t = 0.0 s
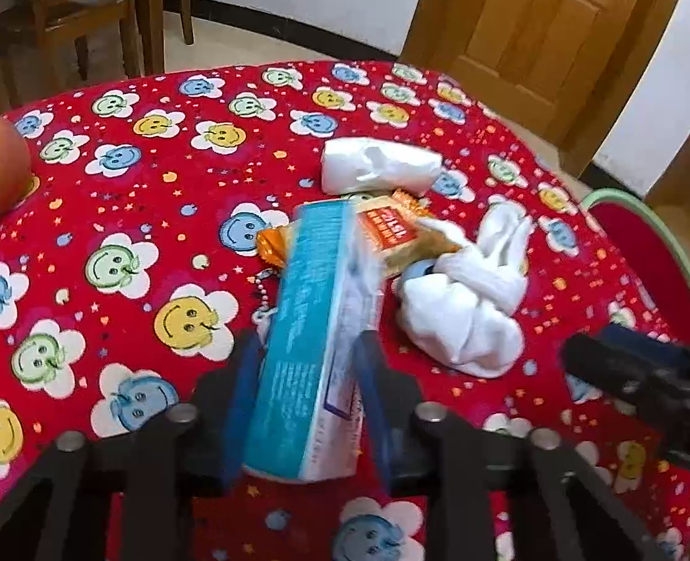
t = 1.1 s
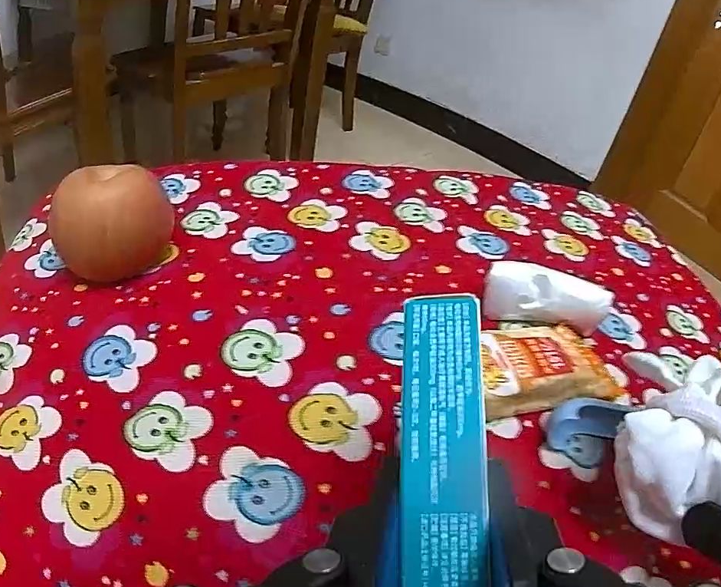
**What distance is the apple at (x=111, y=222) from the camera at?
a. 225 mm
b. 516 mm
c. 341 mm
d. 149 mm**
a

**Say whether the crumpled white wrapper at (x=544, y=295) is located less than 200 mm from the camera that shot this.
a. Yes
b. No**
b

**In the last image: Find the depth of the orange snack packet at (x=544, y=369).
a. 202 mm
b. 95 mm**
a

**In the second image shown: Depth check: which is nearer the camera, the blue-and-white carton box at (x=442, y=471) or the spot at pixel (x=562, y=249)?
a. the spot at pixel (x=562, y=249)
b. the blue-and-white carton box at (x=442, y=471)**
b

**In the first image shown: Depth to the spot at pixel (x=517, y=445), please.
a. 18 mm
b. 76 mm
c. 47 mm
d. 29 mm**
b

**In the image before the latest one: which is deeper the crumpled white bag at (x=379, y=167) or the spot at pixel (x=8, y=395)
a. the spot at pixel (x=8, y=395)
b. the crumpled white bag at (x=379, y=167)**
b

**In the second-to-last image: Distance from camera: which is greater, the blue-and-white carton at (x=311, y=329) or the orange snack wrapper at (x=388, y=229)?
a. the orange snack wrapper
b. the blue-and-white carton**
a

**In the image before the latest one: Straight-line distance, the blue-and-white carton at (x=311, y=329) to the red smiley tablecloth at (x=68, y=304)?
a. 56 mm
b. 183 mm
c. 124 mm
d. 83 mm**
c

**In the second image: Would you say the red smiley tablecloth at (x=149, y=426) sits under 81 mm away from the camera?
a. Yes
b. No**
b

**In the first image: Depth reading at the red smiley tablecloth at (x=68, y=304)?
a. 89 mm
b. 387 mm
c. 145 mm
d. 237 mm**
c

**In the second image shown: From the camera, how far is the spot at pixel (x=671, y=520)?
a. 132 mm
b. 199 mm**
a

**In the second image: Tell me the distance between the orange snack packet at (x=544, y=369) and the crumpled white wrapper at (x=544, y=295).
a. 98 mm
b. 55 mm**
b

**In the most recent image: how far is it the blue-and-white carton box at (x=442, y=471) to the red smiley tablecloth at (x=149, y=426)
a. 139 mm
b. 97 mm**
a

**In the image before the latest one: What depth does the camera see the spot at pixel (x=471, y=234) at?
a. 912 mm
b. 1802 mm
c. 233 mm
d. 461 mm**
c

